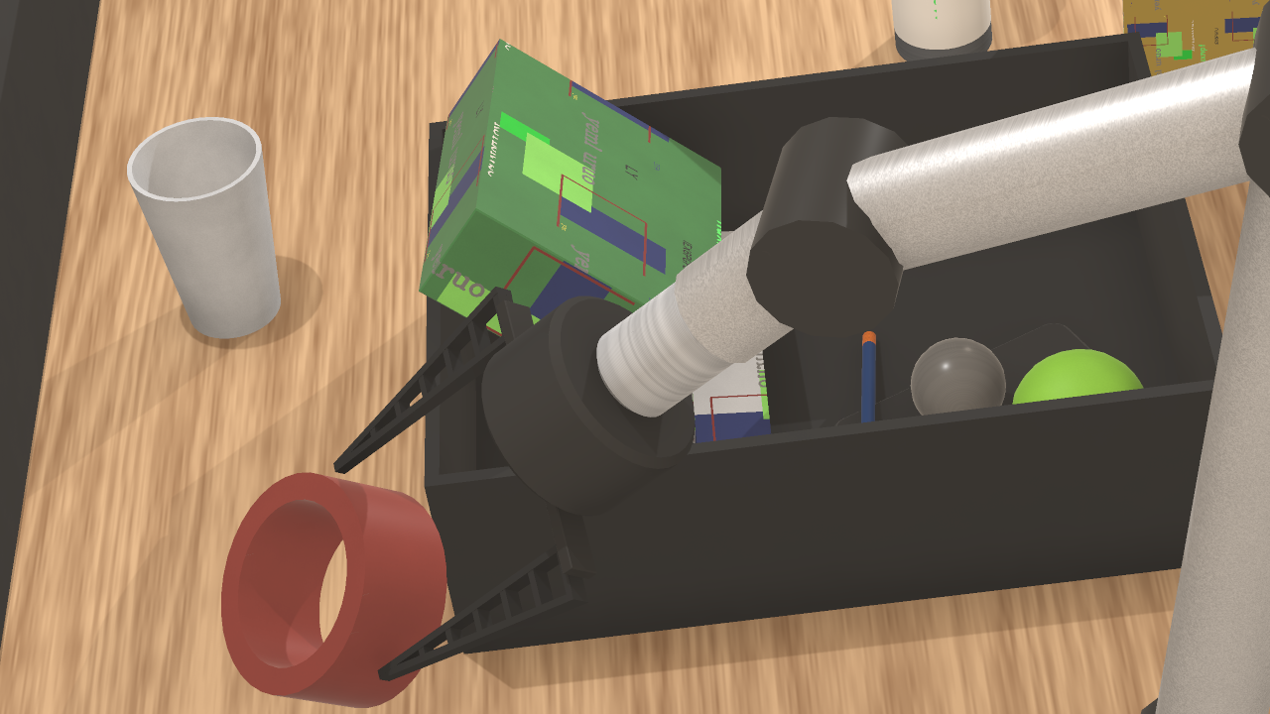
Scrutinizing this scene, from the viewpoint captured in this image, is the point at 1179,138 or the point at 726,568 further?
the point at 726,568

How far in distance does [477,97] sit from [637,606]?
29.7 centimetres

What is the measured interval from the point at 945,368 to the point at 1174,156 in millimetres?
536

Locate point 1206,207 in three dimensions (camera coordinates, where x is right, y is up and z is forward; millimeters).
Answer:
(330, 86, 1861)

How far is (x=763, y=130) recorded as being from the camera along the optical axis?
1820 millimetres

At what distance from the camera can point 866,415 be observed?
1730 mm

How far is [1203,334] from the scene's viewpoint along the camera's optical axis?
5.303ft

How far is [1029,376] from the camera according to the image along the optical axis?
5.500ft

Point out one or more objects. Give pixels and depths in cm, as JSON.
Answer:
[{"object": "ball", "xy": [956, 378], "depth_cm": 169.5}]

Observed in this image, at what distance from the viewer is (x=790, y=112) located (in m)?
1.813

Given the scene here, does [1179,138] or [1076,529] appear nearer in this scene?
[1179,138]

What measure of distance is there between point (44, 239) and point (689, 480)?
2.710 feet

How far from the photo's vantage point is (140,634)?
1.710 metres

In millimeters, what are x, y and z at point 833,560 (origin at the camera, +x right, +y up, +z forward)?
(101, -103, 1634)

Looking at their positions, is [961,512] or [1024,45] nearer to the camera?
[961,512]

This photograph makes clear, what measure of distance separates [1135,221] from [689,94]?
0.889ft

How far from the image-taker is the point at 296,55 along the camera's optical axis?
209.5cm

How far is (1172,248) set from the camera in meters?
1.702
